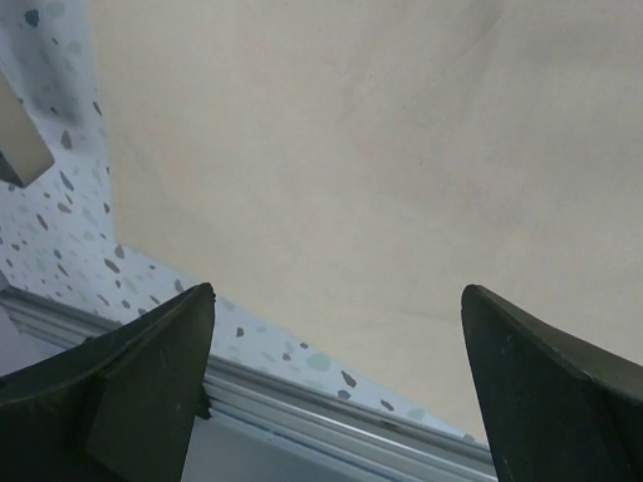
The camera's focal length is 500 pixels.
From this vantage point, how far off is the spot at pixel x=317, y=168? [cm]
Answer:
The camera sees the spot at pixel x=317, y=168 at a depth of 30.5 centimetres.
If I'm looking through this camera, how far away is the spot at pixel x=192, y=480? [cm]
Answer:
The z-distance from the camera to the spot at pixel x=192, y=480 is 78.5 centimetres.
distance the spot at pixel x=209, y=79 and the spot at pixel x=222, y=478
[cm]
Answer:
Measured point to point, the spot at pixel x=209, y=79 and the spot at pixel x=222, y=478 are 60.7 centimetres apart.
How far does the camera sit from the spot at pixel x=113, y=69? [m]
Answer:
The camera is separated from the spot at pixel x=113, y=69 by 0.343 metres.
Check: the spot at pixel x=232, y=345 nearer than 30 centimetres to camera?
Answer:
nope
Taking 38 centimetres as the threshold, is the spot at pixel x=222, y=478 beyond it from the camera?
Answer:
yep
